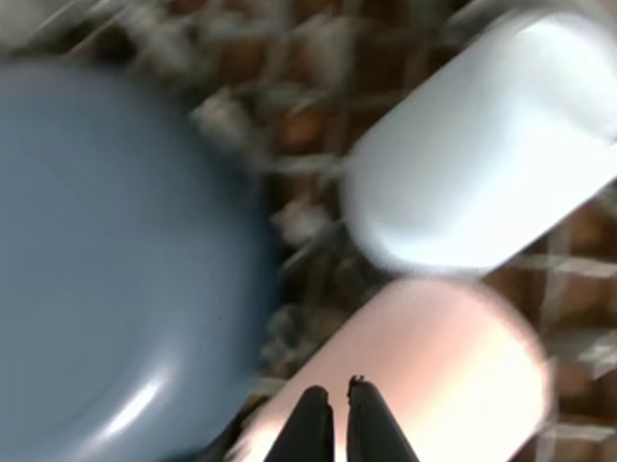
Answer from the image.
As far as I can tell, the spot at [179, 190] is 22 centimetres from the camera.
As far as I can tell, the spot at [381, 452] is 7 centimetres from the camera.
As far as I can tell, the spot at [200, 155] is 23 centimetres from the camera.
As far as I can tell, the spot at [371, 204] is 21 centimetres from the camera.
